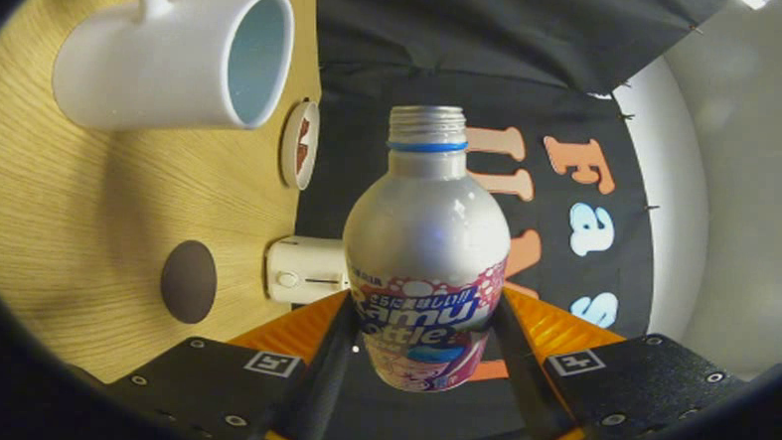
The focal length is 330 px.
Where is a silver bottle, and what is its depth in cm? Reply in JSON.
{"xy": [428, 230], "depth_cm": 9.9}
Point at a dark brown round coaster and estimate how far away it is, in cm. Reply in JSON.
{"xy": [190, 277], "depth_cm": 21.1}
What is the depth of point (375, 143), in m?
0.78
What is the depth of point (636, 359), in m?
0.06
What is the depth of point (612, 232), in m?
0.83
